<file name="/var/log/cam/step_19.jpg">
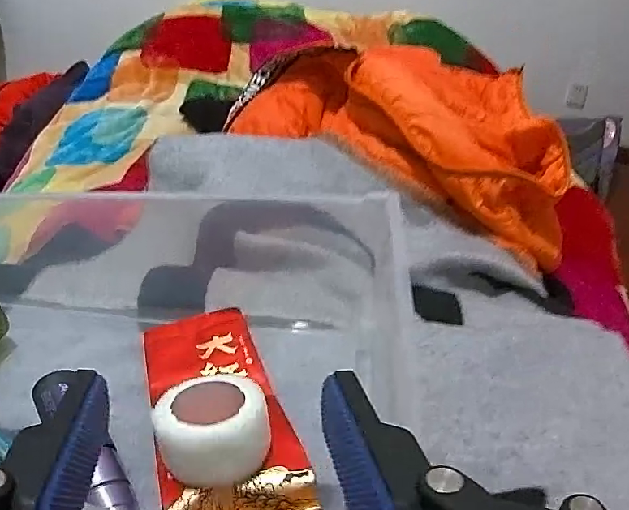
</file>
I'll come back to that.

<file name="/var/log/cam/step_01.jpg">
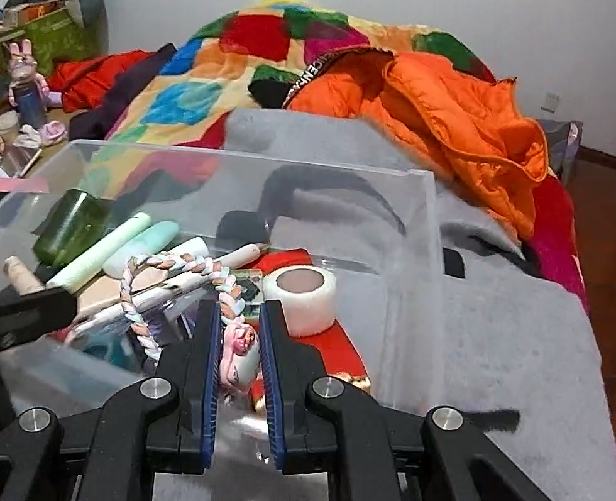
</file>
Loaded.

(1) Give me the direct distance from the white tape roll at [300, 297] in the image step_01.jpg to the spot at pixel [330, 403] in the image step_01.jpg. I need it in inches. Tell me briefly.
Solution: About 4.5 inches apart.
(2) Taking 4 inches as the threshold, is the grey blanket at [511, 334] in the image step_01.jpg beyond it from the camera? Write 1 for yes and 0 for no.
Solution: 1
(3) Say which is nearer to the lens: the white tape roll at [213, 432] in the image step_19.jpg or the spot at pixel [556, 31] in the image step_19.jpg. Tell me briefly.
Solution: The white tape roll at [213, 432] in the image step_19.jpg.
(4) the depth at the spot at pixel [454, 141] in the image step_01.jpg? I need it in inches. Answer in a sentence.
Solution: The spot at pixel [454, 141] in the image step_01.jpg sits about 16.3 inches away.
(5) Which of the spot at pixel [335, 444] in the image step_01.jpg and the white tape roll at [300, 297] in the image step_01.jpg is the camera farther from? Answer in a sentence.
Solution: That would be the white tape roll at [300, 297] in the image step_01.jpg.
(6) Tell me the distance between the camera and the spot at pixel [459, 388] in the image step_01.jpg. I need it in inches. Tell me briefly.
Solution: It's roughly 7.8 inches from the lens.
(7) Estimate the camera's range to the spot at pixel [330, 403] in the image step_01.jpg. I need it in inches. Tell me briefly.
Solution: Around 3.1 inches.
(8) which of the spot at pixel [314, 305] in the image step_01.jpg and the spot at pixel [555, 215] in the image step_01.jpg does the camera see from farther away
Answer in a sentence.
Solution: The spot at pixel [555, 215] in the image step_01.jpg, it's more distant.
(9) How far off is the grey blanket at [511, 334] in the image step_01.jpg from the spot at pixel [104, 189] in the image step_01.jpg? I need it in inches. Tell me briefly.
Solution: About 12.1 inches, straight-line.
